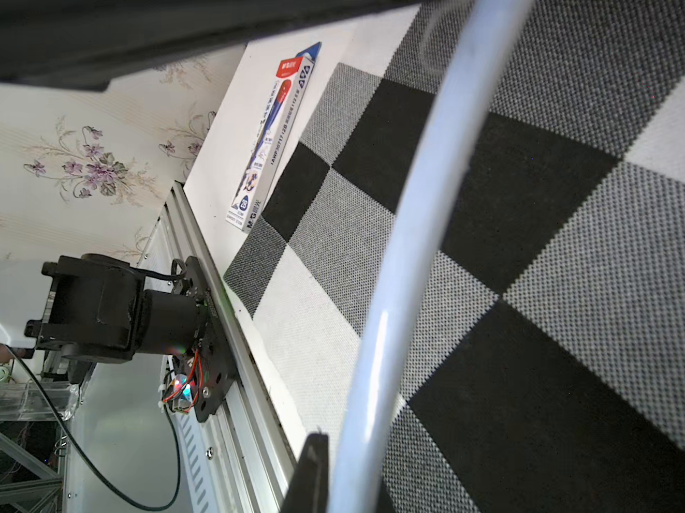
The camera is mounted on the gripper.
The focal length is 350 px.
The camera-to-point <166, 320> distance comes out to 14 in.
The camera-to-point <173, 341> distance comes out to 14 in.
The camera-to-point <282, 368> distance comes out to 11 in.
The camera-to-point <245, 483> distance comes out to 11 in.
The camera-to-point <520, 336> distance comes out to 6 in.
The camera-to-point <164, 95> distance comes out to 21 in.
